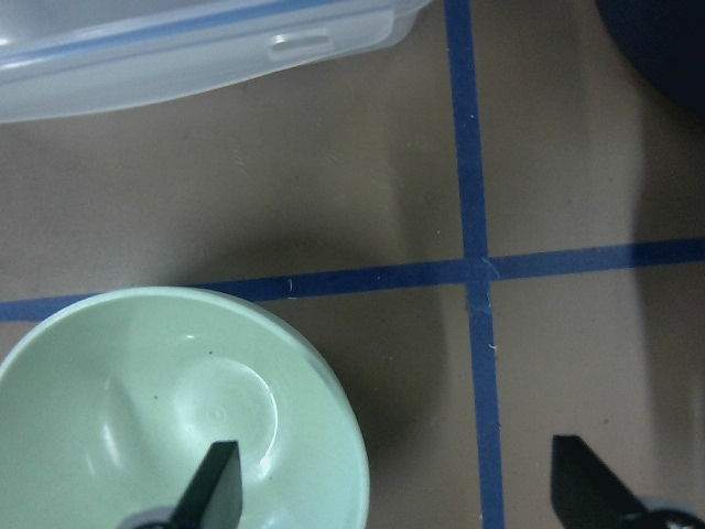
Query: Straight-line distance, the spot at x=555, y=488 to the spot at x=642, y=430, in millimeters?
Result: 103 millimeters
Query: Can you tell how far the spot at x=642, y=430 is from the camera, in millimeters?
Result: 220 millimeters
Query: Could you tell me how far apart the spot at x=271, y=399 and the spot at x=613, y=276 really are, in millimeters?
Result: 151 millimeters
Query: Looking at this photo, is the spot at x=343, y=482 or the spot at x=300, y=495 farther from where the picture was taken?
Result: the spot at x=300, y=495
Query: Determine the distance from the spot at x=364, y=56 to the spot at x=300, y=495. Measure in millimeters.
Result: 179 millimeters
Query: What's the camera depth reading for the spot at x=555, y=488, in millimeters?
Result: 143 millimeters
